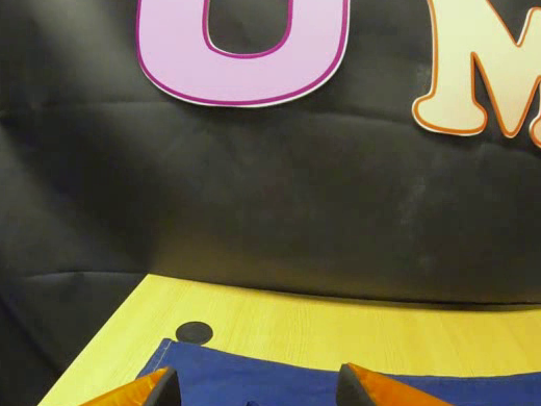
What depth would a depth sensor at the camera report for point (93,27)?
~36.2 cm
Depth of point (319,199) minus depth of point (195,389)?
~11.3 cm
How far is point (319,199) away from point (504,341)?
~40.4 cm
